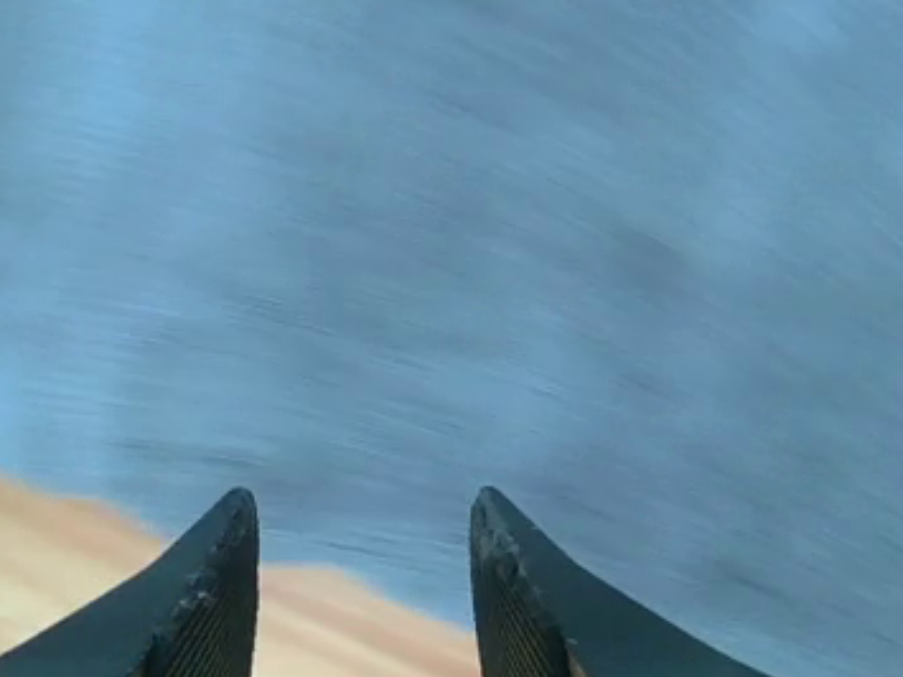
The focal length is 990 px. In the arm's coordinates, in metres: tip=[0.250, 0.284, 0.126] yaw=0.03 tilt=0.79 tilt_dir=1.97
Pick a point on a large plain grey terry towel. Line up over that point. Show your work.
Large plain grey terry towel: at (703, 187)
Where the gripper would land: (519, 414)
Error right in the picture ≈ 0.043 m
Error up in the picture ≈ 0.056 m
Picture right, in the arm's axes = (cos(yaw), sin(yaw)) = (cos(0.03), sin(0.03)) = (1.000, 0.030)
Picture up, in the arm's axes = (-sin(yaw), cos(yaw)) = (-0.030, 1.000)
Move = error right × picture right + error up × picture up = 0.043 × (1.000, 0.030) + 0.056 × (-0.030, 1.000) = (0.041, 0.057) m
Goal = tip + move = (0.250, 0.284) + (0.041, 0.057) = (0.291, 0.341) m
Length of the move = √(0.041² + 0.057²) = 0.070 m
Lined up before the move (within 0.02 m)? 0.070 ≥ 0.02, so no
